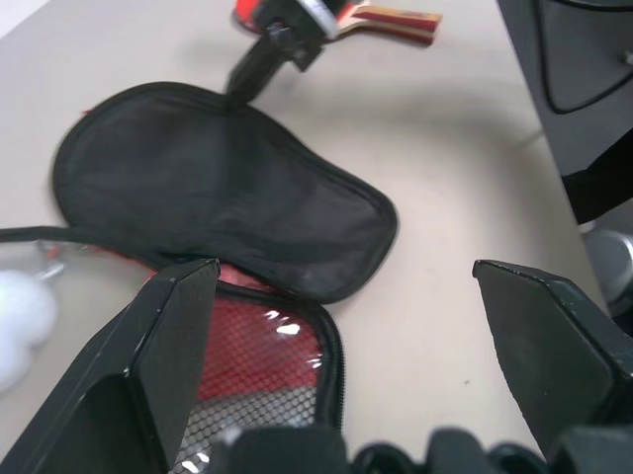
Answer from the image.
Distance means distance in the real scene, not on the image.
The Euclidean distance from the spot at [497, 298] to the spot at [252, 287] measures 18 centimeters.
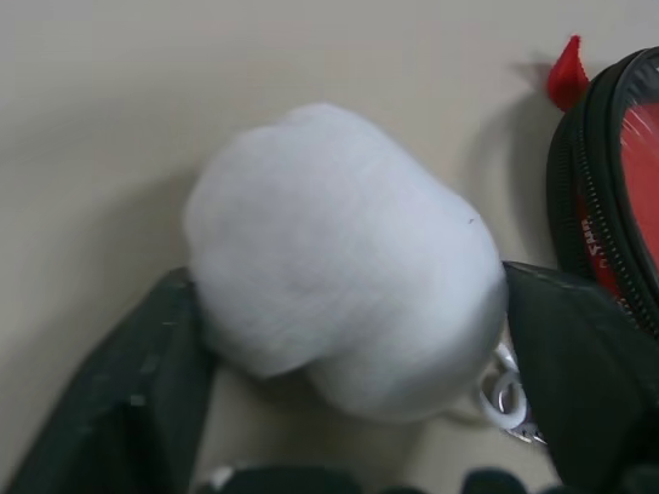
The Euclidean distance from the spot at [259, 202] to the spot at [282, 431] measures 5 centimeters.
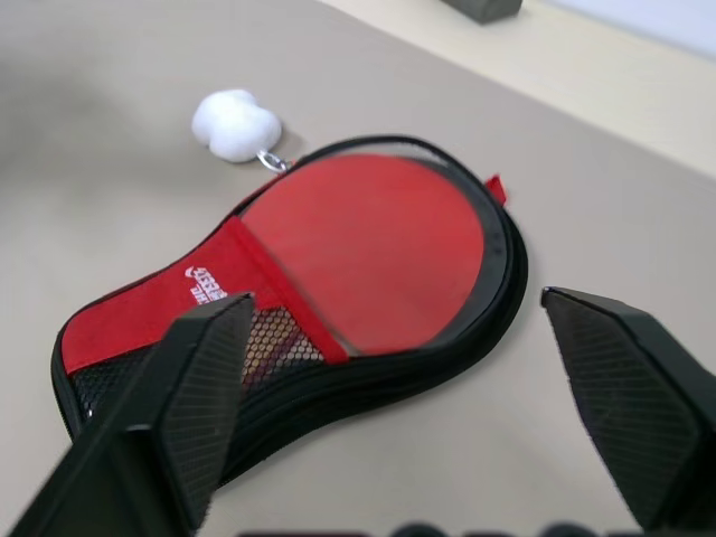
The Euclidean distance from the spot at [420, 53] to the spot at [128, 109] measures 26 centimeters.
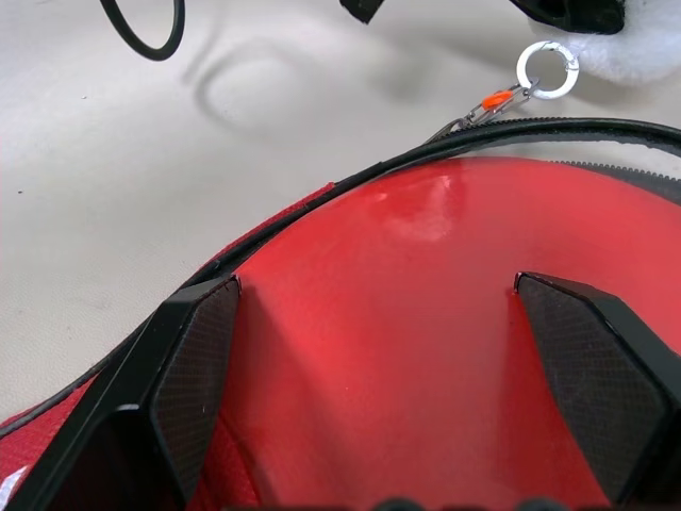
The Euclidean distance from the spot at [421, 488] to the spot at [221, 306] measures 5 centimeters.
